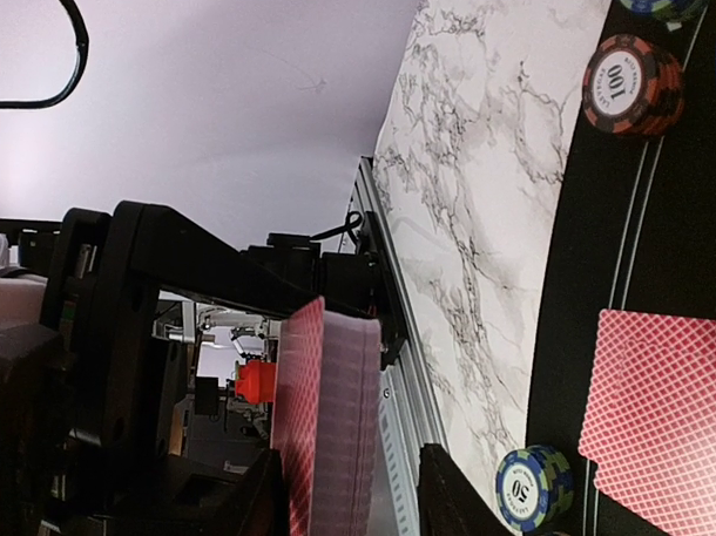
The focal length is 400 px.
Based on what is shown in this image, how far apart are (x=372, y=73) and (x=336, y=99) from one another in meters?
0.06

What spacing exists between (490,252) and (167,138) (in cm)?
50.6

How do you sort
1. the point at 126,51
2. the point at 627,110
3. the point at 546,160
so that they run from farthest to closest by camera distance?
the point at 126,51, the point at 546,160, the point at 627,110

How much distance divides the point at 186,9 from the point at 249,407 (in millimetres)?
3067

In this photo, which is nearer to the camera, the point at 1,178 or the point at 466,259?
the point at 466,259

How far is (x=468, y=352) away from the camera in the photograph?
0.26m

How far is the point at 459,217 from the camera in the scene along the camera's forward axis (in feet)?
0.93

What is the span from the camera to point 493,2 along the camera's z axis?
0.23 metres

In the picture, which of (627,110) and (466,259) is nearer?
(627,110)

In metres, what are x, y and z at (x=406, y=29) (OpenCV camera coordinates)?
(0.064, -0.303, 0.453)

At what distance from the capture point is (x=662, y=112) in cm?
10.6

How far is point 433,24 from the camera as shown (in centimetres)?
33.9

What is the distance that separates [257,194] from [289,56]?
0.24 meters

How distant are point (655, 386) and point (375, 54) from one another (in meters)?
0.49

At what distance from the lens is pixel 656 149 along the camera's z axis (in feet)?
0.39

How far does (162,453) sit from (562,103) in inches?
9.39

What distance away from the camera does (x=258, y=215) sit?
671 millimetres

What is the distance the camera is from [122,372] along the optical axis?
0.322 ft

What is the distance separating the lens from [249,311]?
0.12 metres

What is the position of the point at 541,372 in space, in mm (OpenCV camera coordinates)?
(89, 51, 179)

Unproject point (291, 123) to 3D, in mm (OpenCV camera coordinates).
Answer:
(-94, -206, 547)

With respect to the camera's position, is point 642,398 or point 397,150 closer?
point 642,398

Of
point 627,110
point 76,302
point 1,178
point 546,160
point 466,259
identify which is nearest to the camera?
point 76,302
